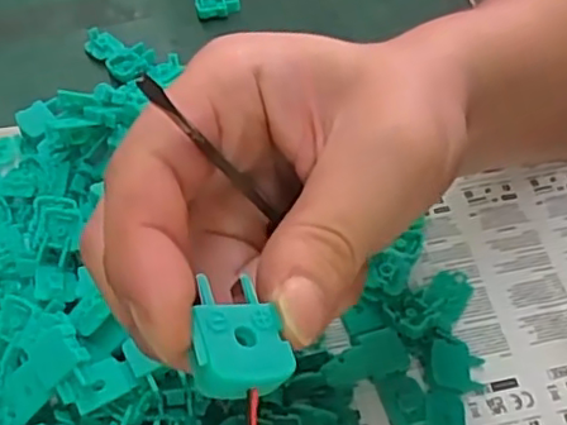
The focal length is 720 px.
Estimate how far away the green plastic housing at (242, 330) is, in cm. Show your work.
Edges: (242, 278), (242, 399)
Physical size ≈ 2.6 cm
Size in the image = 399 − 278 = 121 px
Depth = focal length × physical size ÷ size in the image = 720 × 2.6 ÷ 121 = 15.5 cm
